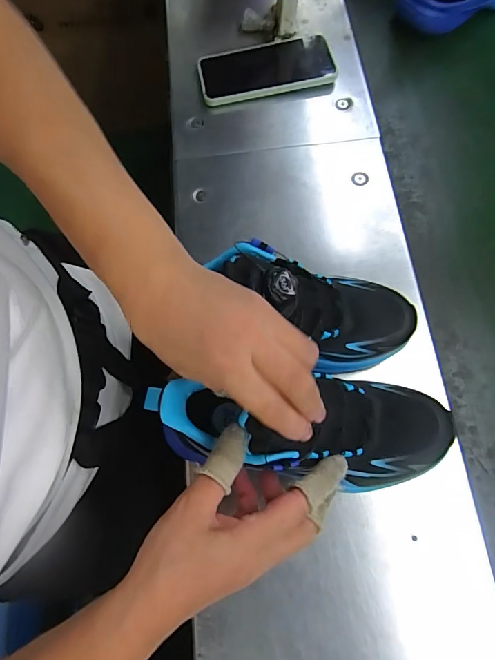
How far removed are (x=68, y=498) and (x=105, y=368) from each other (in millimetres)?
111

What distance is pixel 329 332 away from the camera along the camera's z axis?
328 mm

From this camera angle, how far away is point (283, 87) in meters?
0.497

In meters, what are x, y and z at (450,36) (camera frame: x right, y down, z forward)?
(0.264, -0.390, 0.564)

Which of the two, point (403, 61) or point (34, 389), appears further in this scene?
point (403, 61)

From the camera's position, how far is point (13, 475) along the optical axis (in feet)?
0.766

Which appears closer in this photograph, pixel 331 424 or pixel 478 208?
pixel 331 424

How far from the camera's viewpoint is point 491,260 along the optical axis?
458 millimetres

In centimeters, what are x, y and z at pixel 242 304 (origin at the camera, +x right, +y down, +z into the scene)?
(-0.4, -1.5, 23.1)

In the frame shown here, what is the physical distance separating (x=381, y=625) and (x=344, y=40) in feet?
2.079

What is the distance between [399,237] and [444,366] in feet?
0.453

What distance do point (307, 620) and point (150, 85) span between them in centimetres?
125.2

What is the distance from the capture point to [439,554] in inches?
13.74

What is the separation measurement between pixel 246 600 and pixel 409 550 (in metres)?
0.136

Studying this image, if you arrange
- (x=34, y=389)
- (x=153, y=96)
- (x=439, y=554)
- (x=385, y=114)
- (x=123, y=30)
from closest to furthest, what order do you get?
1. (x=34, y=389)
2. (x=439, y=554)
3. (x=385, y=114)
4. (x=123, y=30)
5. (x=153, y=96)

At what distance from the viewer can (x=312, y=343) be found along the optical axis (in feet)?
0.802

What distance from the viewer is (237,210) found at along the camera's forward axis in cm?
45.0

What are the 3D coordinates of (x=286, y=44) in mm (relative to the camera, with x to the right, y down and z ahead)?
(45, -359, 512)

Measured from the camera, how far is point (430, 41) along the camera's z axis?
1.847 feet

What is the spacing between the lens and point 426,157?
19.42 inches

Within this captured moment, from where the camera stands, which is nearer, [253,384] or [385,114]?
[253,384]

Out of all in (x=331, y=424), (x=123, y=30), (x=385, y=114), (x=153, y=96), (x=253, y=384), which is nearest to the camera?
(x=253, y=384)

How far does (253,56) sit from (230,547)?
0.546 metres
